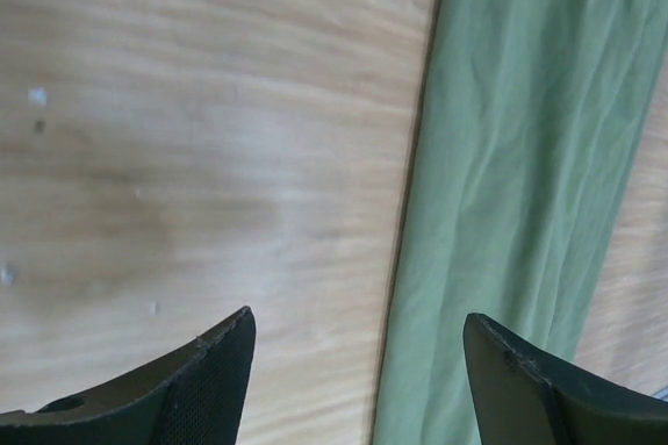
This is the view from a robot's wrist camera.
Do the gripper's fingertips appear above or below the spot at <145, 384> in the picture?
above

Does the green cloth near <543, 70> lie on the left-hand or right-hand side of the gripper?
right

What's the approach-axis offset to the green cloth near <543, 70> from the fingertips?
approximately 16.0 cm

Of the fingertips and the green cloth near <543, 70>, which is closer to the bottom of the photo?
the fingertips

